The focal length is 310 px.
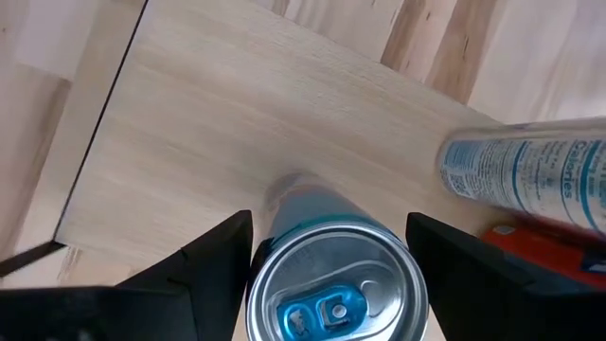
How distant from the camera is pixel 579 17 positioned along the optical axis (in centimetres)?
27.2

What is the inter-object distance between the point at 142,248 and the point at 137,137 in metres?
0.074

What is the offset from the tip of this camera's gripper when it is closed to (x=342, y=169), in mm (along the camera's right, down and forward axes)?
(13, -20, 108)

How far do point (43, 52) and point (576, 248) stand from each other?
38.1cm

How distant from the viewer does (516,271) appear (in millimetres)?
64

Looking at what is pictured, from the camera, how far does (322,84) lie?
21.1 centimetres

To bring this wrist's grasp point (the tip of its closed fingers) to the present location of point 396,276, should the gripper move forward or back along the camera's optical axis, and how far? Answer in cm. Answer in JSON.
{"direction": "back", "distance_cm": 2.2}

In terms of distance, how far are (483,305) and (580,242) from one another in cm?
15.8

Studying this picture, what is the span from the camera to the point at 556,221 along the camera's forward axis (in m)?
0.141

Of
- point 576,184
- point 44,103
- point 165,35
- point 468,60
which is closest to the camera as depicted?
point 576,184

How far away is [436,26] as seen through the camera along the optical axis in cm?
25.9

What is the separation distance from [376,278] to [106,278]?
0.824 ft

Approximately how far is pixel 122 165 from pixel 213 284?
0.547 feet

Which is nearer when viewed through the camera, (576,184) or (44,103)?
(576,184)

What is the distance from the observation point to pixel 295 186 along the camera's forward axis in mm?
210

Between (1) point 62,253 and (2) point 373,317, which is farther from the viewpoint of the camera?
(1) point 62,253

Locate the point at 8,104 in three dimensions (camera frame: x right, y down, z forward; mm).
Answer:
(-226, -50, 229)

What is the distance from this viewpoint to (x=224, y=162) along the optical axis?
0.207m

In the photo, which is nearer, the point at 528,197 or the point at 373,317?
the point at 373,317

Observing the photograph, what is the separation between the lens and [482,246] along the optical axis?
7.7 cm

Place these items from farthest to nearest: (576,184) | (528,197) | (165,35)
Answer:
1. (165,35)
2. (528,197)
3. (576,184)

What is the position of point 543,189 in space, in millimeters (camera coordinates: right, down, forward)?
(105, 9, 137)

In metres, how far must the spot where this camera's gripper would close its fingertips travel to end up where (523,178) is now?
0.101

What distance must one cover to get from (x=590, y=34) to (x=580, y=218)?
251mm

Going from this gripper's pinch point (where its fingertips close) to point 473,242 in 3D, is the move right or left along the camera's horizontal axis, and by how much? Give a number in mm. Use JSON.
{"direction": "right", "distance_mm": 33}

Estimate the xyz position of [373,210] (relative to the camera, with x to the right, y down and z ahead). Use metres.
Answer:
(0.047, 0.029, 0.223)

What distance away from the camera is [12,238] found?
0.236 m
